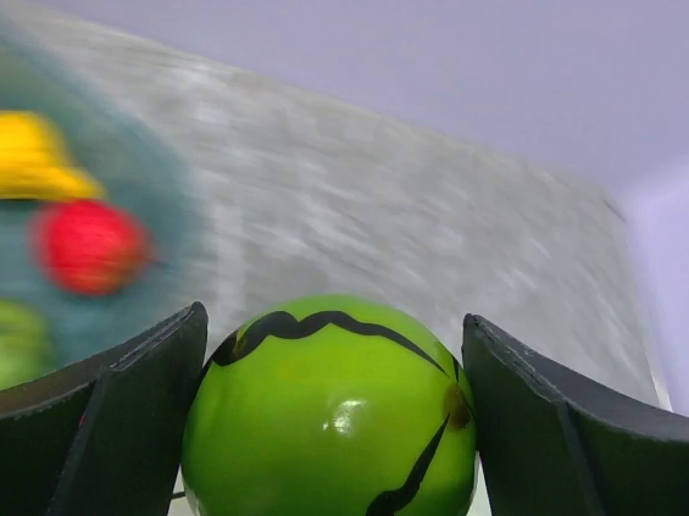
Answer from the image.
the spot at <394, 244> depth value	0.535 m
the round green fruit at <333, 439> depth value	0.100 m
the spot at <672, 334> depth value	0.742 m
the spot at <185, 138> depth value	0.462 m
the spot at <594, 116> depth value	0.619 m
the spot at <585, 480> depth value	0.069 m
